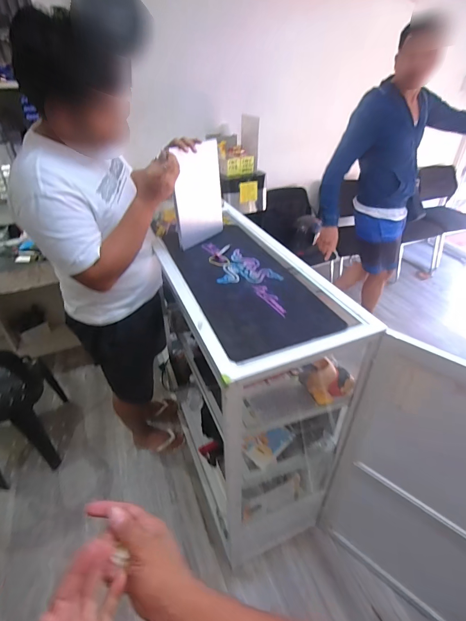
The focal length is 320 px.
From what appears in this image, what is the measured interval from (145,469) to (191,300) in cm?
107.1

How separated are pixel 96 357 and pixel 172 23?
1859 mm

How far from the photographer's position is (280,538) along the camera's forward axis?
1.284 m

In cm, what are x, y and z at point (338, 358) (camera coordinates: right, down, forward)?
(31.5, 14.2, 96.2)

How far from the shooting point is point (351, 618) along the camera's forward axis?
110.8cm

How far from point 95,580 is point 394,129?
6.041 feet

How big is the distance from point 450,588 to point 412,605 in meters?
0.141

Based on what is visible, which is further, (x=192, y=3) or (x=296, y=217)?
(x=296, y=217)

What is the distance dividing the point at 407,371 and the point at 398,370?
0.062ft

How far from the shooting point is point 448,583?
1093mm

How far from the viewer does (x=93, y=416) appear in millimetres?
1737

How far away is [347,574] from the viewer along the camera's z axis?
119.0cm

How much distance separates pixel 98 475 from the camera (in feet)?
4.826

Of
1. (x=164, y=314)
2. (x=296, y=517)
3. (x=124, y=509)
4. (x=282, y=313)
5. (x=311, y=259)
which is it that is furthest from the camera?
(x=311, y=259)

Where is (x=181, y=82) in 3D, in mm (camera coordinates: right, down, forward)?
(-311, -1383, 1956)

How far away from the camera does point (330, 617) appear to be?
1.113 metres

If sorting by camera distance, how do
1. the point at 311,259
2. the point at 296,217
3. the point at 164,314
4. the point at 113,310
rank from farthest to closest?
the point at 296,217, the point at 311,259, the point at 164,314, the point at 113,310

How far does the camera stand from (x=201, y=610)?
33.8 centimetres

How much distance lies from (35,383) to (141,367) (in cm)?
60.2

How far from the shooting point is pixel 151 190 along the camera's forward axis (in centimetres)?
85.8

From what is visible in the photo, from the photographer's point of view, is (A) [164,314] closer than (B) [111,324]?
No

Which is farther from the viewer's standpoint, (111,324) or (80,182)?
(111,324)

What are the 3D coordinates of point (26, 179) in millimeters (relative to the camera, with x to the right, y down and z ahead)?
(-487, -309, 762)
